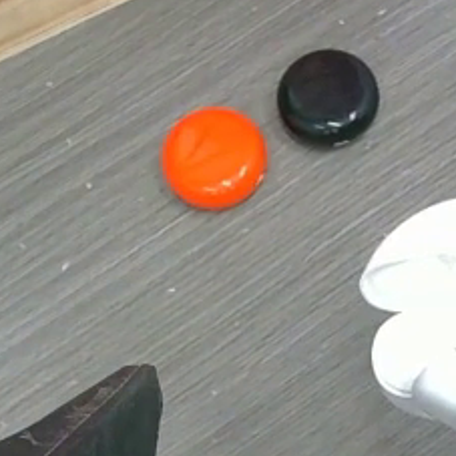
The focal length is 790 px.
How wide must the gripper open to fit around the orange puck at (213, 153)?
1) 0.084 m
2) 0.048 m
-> 2
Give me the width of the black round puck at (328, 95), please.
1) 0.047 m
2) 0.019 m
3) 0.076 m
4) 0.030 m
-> 1
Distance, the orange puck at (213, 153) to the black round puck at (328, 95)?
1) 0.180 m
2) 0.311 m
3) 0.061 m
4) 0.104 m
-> 3
